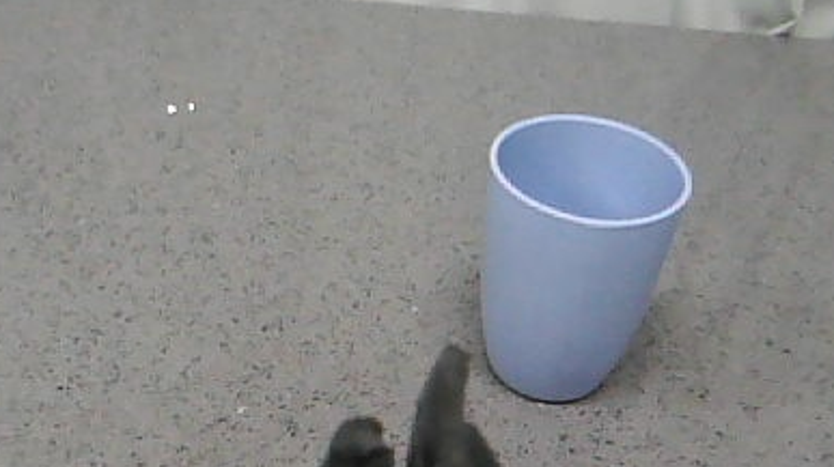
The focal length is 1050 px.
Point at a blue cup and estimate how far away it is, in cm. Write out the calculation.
Pixel: (587, 190)
Endpoints: (574, 398), (594, 117)
Apparent size = √((594 − 574)² + (398 − 117)²) = 282 px
Real size ≈ 11.9 cm
Depth = focal length × real size ÷ apparent size = 1050 × 11.9 ÷ 282 = 44.3 cm
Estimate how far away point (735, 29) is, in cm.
78.7
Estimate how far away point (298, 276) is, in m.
0.51
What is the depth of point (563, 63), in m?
0.72
